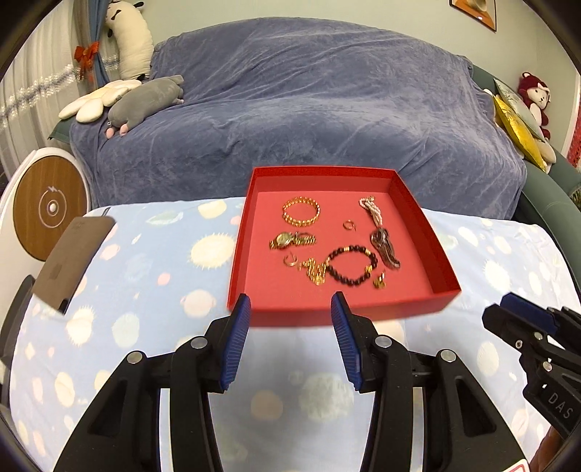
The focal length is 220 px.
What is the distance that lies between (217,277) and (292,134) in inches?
22.59

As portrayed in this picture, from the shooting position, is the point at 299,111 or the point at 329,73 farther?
the point at 329,73

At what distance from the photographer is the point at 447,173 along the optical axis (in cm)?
67.8

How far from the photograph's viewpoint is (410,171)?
698 millimetres

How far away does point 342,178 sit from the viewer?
356 mm

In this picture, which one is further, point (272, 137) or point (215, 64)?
point (215, 64)

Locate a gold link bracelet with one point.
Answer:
(301, 210)

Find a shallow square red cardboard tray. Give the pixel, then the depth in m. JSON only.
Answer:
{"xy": [411, 203], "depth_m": 0.297}

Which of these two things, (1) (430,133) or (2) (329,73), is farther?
(2) (329,73)

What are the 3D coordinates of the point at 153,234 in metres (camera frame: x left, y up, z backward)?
(0.218, 0.015, -0.308)

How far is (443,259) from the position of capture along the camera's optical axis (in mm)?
221

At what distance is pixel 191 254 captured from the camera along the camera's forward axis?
28.5 centimetres

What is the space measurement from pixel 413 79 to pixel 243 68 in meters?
0.879

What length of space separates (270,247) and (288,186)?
127mm

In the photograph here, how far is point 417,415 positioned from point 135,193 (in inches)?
42.88

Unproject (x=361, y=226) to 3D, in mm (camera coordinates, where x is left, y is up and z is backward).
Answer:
(-103, 27, -321)

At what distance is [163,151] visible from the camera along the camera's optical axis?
68.7 cm

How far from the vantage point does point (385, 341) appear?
0.074m

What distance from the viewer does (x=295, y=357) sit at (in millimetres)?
200

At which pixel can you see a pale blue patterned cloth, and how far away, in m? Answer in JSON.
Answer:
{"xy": [145, 262], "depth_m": 0.273}
